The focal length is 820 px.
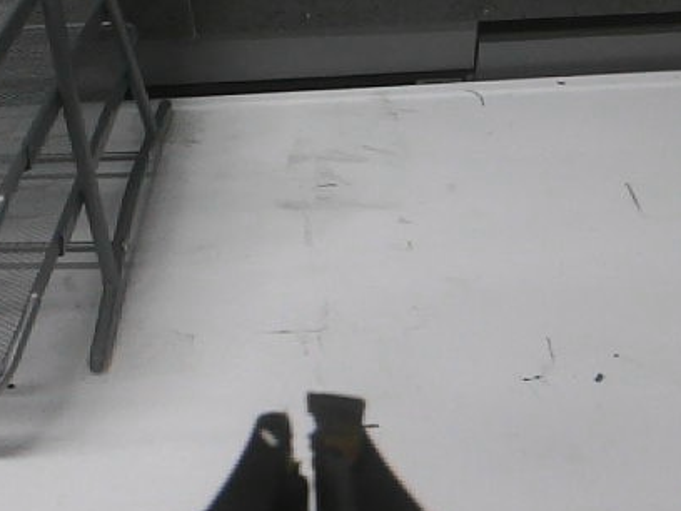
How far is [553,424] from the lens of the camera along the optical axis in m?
0.430

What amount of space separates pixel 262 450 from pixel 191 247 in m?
0.451

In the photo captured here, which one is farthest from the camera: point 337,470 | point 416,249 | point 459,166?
point 459,166

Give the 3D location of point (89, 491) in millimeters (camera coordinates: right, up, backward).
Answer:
(-125, -117, -405)

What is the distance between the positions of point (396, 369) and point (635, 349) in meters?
0.132

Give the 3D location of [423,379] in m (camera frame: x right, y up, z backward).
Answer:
(0.045, -0.068, -0.454)

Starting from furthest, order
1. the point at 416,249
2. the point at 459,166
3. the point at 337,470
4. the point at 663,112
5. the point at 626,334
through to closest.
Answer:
1. the point at 663,112
2. the point at 459,166
3. the point at 416,249
4. the point at 626,334
5. the point at 337,470

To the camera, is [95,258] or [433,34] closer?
[95,258]

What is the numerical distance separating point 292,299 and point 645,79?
1.204 ft

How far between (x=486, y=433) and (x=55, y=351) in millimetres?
248

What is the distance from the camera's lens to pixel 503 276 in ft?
1.687

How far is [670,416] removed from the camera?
17.05 inches

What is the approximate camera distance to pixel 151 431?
1.416ft

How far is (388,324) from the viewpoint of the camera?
485mm

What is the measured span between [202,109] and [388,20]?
0.539ft

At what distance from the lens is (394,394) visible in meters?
0.447

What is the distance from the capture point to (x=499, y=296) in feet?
1.642

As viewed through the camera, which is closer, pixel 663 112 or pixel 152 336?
pixel 152 336

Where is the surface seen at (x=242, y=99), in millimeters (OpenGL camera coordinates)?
(-81, 130, -679)

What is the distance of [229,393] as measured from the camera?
450 millimetres

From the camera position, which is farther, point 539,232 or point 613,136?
point 613,136

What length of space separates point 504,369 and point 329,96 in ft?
1.014

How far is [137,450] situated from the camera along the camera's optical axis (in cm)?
42.2
